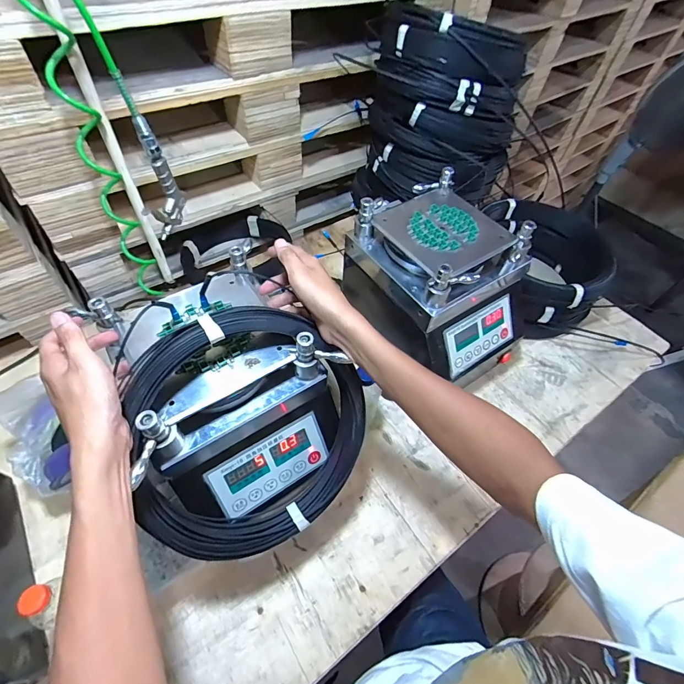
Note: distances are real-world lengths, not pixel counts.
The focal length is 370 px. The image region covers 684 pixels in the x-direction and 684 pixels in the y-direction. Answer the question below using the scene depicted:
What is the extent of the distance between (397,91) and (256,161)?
34.7cm

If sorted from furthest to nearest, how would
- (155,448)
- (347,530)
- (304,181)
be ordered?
1. (304,181)
2. (347,530)
3. (155,448)

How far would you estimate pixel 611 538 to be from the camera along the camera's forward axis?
0.916ft

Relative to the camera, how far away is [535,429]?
69.6 cm

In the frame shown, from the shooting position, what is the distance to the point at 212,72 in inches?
28.60

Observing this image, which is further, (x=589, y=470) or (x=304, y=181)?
(x=589, y=470)

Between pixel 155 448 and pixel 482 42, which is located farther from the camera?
pixel 482 42

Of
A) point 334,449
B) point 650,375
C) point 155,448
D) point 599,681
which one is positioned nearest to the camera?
point 599,681

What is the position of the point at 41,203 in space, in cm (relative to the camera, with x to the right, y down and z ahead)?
(-55.0, -25.3, 67.9)

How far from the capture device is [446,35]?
0.672 m

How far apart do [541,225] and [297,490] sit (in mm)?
835

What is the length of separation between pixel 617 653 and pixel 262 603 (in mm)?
430

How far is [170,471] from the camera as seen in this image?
0.429 metres

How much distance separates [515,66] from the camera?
28.04 inches

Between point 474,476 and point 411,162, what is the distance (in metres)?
0.678

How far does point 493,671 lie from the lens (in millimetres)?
315

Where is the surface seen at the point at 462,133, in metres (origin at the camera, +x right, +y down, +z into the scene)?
(0.248, -0.428, 0.764)

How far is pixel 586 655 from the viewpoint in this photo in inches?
10.29

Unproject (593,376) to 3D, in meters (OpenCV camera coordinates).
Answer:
(0.519, 0.072, 0.766)

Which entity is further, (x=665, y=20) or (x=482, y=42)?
(x=665, y=20)

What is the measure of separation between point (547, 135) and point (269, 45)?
4.875ft

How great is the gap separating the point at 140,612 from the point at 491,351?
586mm

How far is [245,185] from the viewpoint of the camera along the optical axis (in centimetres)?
92.0
